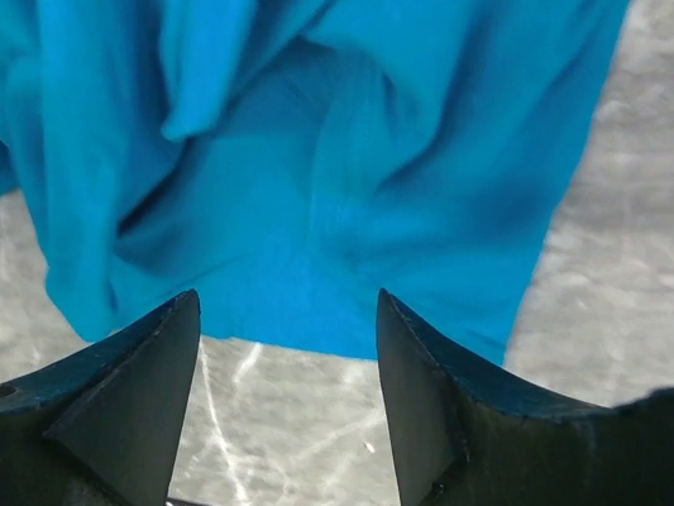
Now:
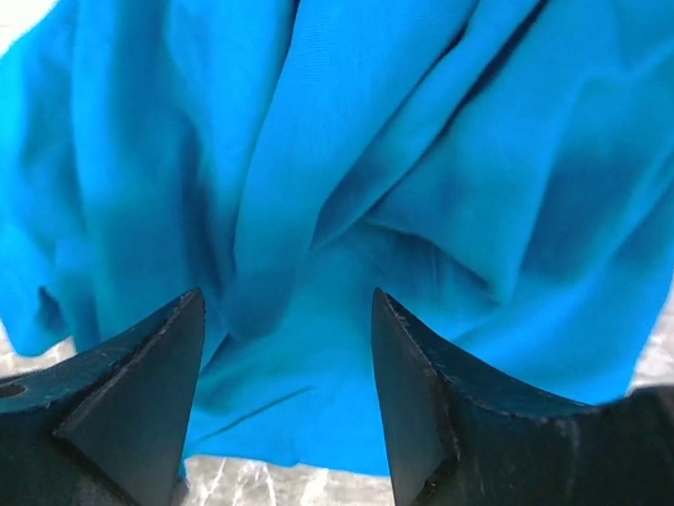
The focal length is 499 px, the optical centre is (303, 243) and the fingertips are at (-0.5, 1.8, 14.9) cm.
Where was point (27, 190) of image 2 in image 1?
out of view
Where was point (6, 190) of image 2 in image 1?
out of view
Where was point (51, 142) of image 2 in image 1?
out of view
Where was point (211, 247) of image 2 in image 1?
[162, 66]
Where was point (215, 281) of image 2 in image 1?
[162, 105]
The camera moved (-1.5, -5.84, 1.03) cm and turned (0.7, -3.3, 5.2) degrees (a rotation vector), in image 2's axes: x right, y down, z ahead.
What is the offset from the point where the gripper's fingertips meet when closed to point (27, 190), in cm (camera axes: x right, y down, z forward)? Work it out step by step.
Same point in image 1: out of view, so can't triangulate
Depth ≈ 18.7 cm
Right of the camera ≈ -10.5 cm
Down from the camera ≈ -2.0 cm
Offset = (right, down, depth) - fingertips = (-10.5, -2.0, 18.7) - (-0.5, 1.8, 14.9) = (-10.0, -3.8, 3.8) cm
Between the fingers? no
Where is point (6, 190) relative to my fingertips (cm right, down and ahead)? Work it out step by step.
Same point in image 1: out of view, so can't triangulate
Depth ≈ 19.1 cm
Right of the camera = (x - centre x) × depth / focal length = (6 - 303) × 19.1 / 499 = -11.4 cm
Down from the camera = (y - centre y) × depth / focal length = (190 - 243) × 19.1 / 499 = -2.0 cm
Offset = (right, down, depth) - fingertips = (-11.4, -2.0, 19.1) - (-0.5, 1.8, 14.9) = (-10.9, -3.8, 4.2) cm
Between the fingers? no
